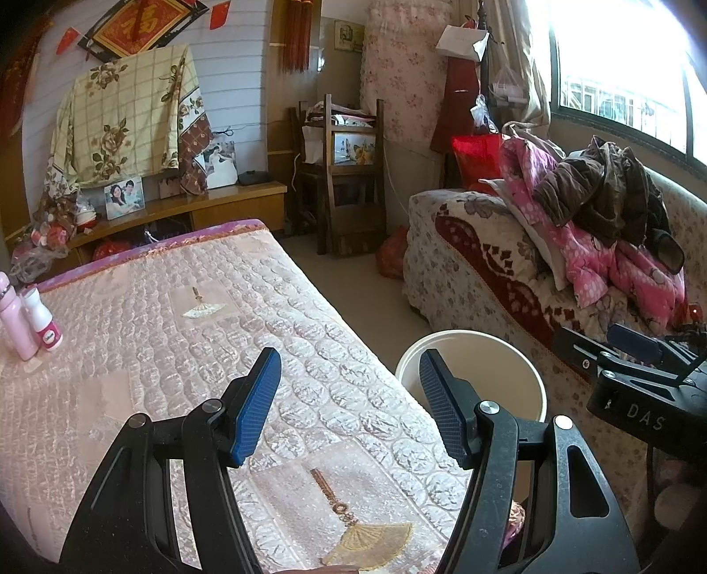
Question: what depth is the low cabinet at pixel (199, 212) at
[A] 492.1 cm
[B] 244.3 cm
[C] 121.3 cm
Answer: [C] 121.3 cm

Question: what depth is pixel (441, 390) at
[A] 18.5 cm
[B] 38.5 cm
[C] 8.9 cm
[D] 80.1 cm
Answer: [C] 8.9 cm

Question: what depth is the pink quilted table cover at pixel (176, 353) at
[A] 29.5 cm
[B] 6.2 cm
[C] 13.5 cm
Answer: [A] 29.5 cm

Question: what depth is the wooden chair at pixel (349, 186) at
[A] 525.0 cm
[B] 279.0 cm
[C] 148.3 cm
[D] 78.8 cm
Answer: [C] 148.3 cm

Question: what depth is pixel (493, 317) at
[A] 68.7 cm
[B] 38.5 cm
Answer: [A] 68.7 cm

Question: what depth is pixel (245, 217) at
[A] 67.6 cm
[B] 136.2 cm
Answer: [B] 136.2 cm

